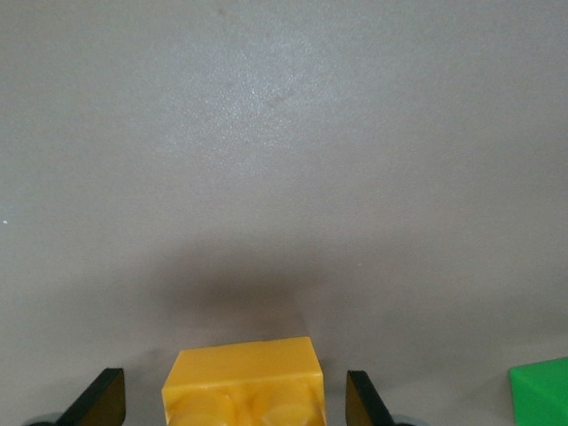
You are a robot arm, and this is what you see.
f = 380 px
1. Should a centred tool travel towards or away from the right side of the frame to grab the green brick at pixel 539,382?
towards
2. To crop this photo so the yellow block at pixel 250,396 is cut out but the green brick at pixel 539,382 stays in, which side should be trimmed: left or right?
left
